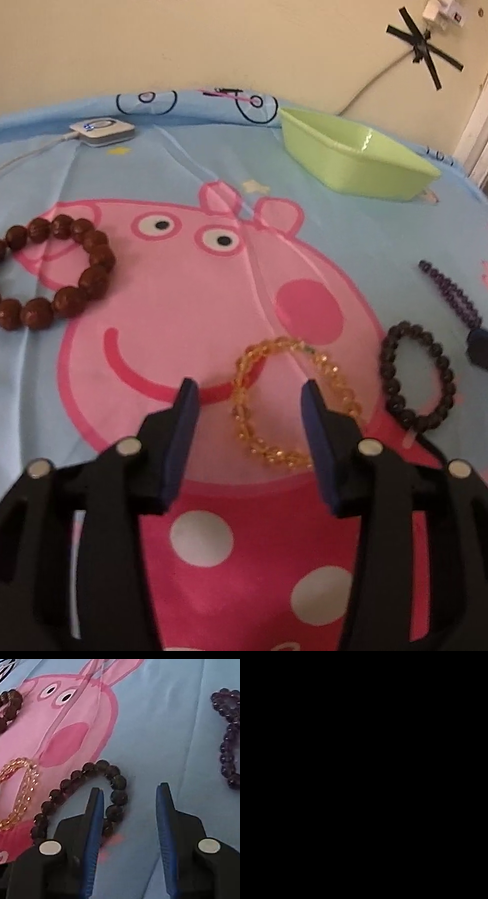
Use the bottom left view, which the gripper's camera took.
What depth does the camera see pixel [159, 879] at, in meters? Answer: 0.121
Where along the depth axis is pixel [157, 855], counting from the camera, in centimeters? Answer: 12.8
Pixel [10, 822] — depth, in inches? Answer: 7.6
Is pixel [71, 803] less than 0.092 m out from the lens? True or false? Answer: false
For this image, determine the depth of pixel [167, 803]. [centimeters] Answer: 10.7
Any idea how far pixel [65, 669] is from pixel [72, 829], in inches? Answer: 11.0
